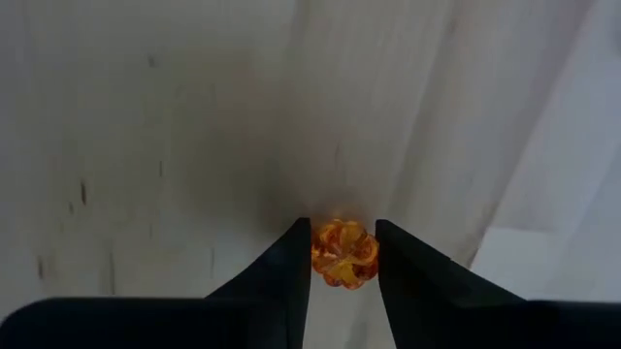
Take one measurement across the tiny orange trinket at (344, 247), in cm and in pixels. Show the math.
Real size ~ 2.1 cm
Endpoints: (344, 219), (344, 287)
Apparent size = 287 - 219 = 68 px
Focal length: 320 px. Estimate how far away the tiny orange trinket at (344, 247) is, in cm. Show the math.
Depth = focal length * real size / apparent size = 320 * 2.1 / 68 = 9.9 cm
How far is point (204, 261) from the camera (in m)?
0.099
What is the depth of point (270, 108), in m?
0.086
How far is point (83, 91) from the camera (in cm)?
7.5
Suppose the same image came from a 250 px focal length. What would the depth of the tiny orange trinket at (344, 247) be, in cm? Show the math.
Depth = focal length * real size / apparent size = 250 * 2.1 / 68 = 7.7 cm
